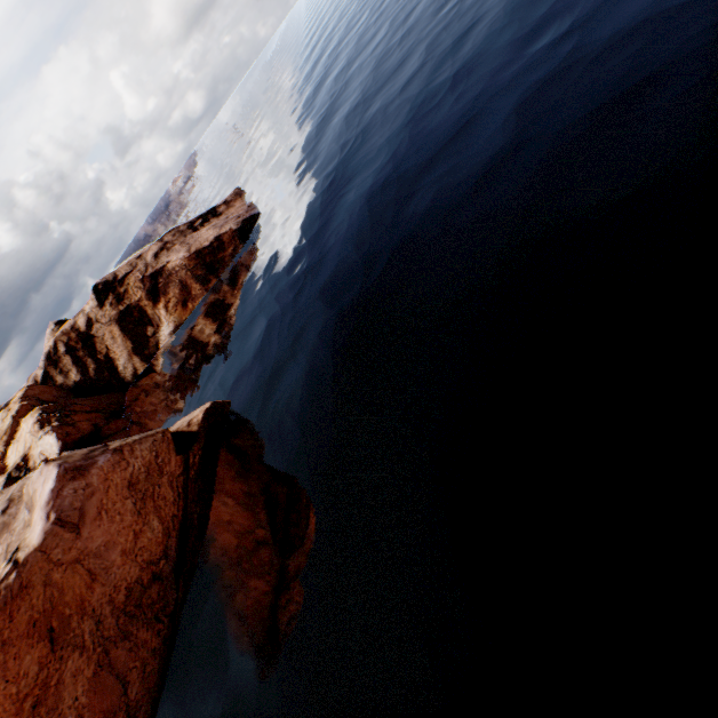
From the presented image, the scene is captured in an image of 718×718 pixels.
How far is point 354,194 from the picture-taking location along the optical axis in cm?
2738

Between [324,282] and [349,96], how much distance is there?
31.3 meters

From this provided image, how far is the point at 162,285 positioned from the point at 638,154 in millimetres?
46923

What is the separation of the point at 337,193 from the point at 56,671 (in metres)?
31.4

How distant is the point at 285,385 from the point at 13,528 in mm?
15944

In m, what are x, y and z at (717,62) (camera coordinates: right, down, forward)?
(11.62, -9.62, 11.80)

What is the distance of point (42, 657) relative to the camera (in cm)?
1337

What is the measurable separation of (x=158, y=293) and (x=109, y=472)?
34779 millimetres

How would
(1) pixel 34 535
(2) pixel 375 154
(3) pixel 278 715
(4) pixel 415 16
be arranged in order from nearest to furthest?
(3) pixel 278 715
(1) pixel 34 535
(2) pixel 375 154
(4) pixel 415 16

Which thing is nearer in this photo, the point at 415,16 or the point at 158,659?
the point at 158,659

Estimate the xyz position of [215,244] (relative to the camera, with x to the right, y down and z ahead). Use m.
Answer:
(-16.98, -13.56, 43.36)

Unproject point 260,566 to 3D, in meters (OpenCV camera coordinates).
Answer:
(-4.19, 8.80, 15.51)

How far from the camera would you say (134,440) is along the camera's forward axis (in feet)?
57.9

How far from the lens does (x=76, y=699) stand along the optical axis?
13.6 metres

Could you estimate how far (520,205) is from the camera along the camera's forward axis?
14.9 meters

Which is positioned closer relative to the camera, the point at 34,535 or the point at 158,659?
the point at 34,535

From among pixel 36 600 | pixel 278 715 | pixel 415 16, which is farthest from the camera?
pixel 415 16

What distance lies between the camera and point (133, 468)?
1679 cm

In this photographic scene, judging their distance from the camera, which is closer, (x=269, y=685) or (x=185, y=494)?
(x=269, y=685)

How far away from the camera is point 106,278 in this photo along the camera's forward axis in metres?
45.6

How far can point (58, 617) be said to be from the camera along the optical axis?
45.9 feet

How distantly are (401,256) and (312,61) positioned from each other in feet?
269

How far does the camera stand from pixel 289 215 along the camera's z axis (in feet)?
119
